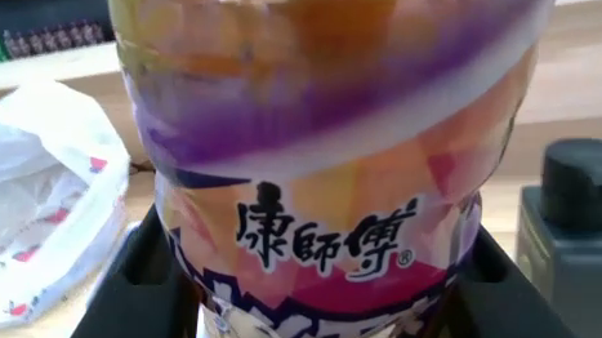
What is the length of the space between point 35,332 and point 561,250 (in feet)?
1.29

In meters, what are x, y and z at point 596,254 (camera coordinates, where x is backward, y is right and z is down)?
(-0.205, 0.136, 0.040)

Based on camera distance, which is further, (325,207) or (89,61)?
(89,61)

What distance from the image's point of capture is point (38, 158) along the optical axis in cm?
55.2

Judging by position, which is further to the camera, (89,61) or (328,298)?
(89,61)

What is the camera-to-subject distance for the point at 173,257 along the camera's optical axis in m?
0.09

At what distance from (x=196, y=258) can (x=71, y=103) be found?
44.8cm

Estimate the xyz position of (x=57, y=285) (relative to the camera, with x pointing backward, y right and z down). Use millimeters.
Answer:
(-374, -226, 108)

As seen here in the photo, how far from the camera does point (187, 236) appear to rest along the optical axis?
0.234 feet

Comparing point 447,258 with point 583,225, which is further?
point 583,225

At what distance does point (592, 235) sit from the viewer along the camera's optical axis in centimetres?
21.0

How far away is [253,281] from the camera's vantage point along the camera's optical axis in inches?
2.72

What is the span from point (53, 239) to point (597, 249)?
0.39 metres

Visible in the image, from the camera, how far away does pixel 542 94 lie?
0.53 m

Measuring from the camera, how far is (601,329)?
221 mm

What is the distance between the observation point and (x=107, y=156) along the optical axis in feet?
1.38

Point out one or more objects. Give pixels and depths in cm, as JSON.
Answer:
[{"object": "bottle", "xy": [330, 232], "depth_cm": 6.3}]

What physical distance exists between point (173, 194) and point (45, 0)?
2.39 m
